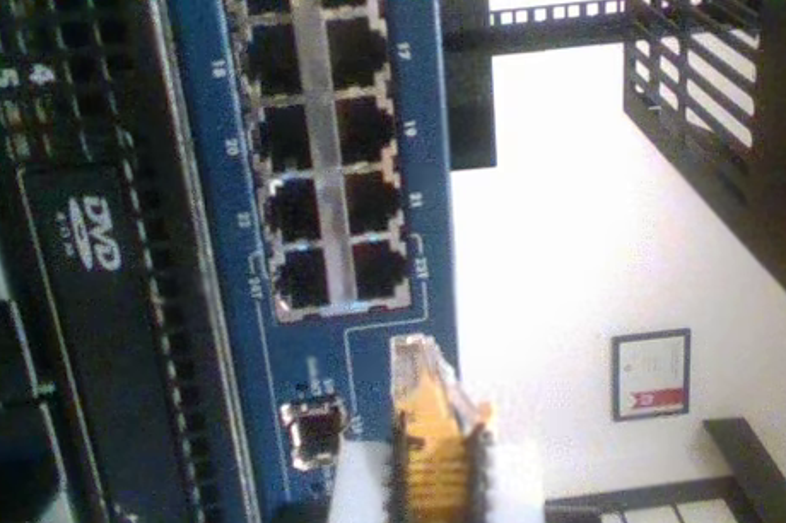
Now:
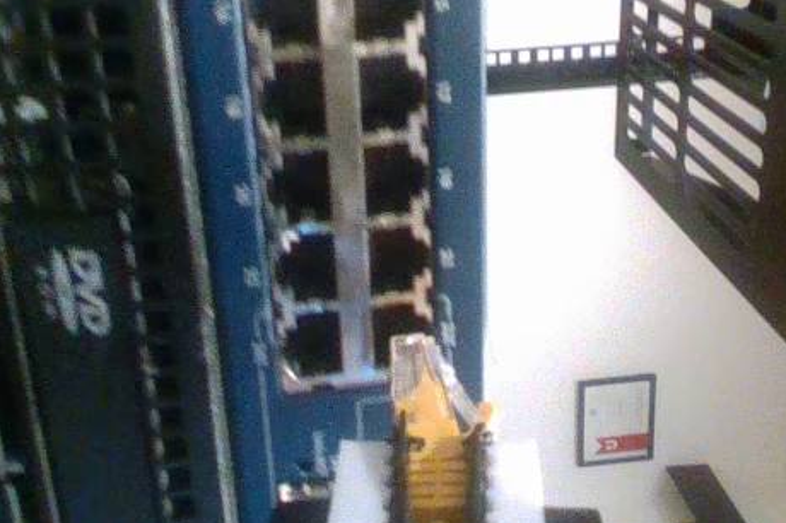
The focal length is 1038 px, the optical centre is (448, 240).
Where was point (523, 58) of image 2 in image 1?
[539, 16]
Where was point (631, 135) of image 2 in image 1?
[638, 90]
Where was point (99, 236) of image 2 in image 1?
[108, 184]
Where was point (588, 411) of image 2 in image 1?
[623, 366]
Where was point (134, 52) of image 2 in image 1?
[127, 22]
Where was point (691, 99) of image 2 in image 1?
[690, 53]
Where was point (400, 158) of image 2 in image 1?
[368, 110]
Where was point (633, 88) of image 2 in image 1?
[639, 43]
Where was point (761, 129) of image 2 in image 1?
[752, 79]
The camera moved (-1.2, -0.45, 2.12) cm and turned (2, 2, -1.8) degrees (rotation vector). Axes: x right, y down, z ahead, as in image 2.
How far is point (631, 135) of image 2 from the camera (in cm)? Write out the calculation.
In image 1: (638, 90)
Lens distortion: small
Without the rotation = (638, 90) rotated by (-2, -2, 1.8) degrees = (604, 133)
Parallax in x = 604 − 631 = -27 px
Pixels from centre = 604 − 448 = 156 px
Depth = (focal length × move right − pixels from centre × move ahead) / parallax = (1038 × (-1.2) − 156 × 2.12) / (-27) = (-1245.6 − 330.72) / (-27) = -1576.32 / (-27) = 58.4 cm
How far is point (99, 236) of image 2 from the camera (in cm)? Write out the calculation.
In image 1: (108, 184)
Lens distortion: small
Without the rotation = (108, 184) rotated by (-2, -2, 1.8) degrees = (69, 208)
Parallax in x = 69 − 99 = -30 px
Pixels from centre = 69 − 448 = -379 px
Depth = (focal length × move right − pixels from centre × move ahead) / parallax = (1038 × (-1.2) − (-379) × 2.12) / (-30) = (-1245.6 − (-803.48)) / (-30) = -442.12 / (-30) = 14.7 cm
